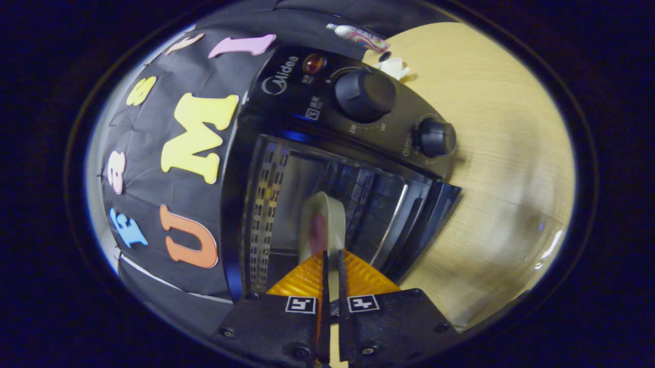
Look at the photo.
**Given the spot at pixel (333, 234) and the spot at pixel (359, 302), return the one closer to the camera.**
The spot at pixel (359, 302)

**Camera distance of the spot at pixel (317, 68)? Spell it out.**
Seven centimetres

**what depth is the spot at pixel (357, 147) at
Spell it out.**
Ten centimetres

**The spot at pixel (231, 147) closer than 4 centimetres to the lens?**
No

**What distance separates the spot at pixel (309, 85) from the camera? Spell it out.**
Seven centimetres

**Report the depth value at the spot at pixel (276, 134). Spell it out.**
Eight centimetres

